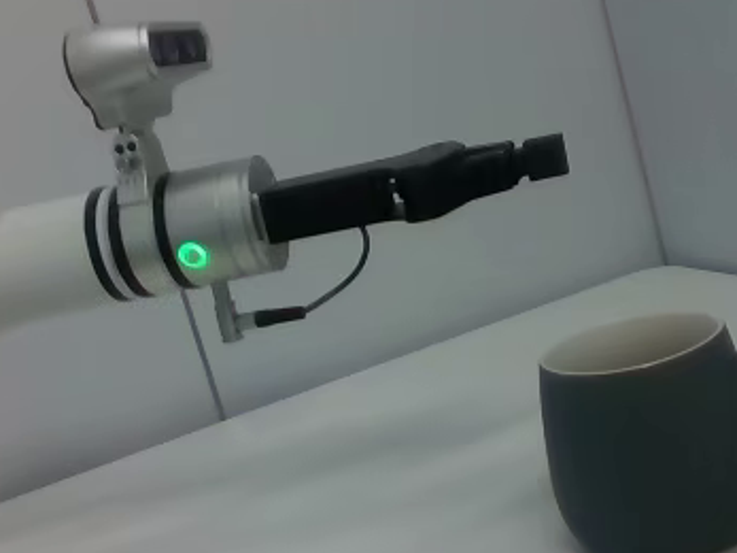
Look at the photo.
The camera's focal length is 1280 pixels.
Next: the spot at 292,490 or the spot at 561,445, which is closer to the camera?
the spot at 561,445
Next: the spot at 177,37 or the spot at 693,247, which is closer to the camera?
the spot at 177,37
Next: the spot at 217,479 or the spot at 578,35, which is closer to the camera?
the spot at 217,479
